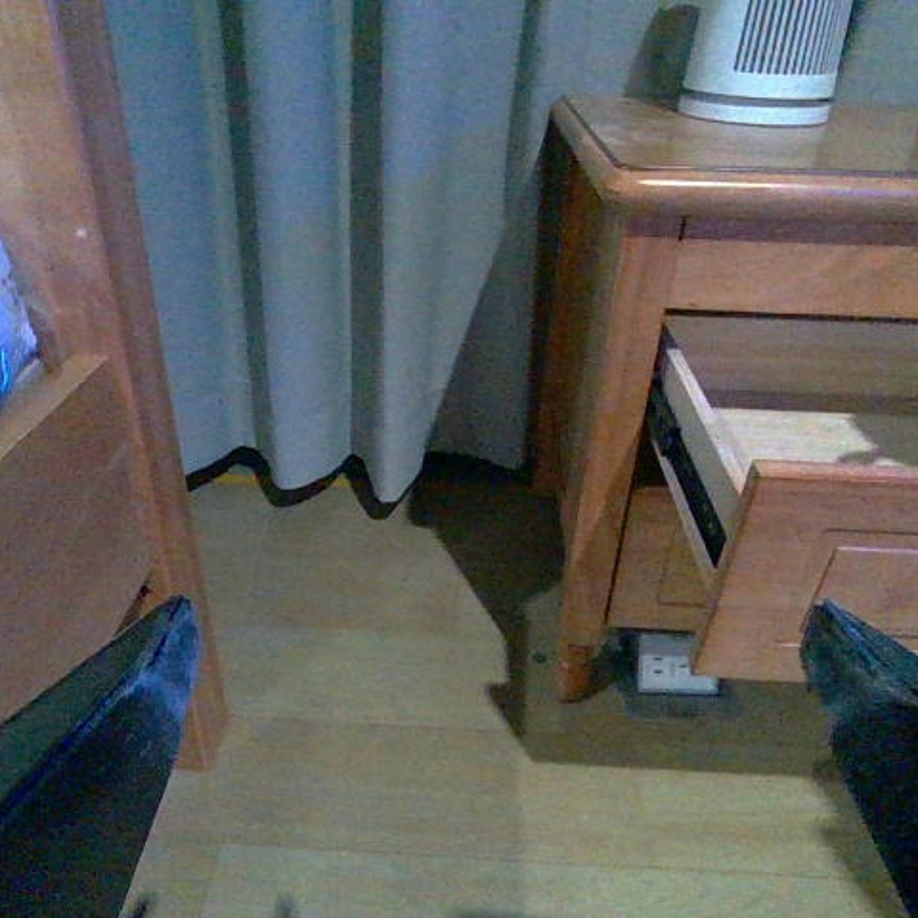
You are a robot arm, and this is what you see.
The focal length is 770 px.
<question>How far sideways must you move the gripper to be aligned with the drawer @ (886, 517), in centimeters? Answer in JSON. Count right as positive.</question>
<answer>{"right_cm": 20.3}</answer>
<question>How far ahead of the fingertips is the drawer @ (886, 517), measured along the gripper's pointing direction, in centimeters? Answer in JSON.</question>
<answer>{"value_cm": 21.5}</answer>
